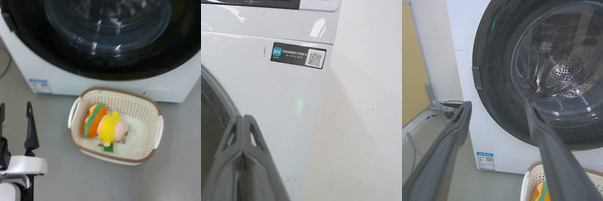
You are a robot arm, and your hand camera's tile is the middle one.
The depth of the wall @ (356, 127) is 32.3 inches.
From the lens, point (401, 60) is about 31.6 inches away.
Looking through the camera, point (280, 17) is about 10.2 inches away.
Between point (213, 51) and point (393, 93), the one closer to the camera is point (213, 51).
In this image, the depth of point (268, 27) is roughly 10.1 inches.
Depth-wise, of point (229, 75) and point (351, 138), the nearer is point (229, 75).
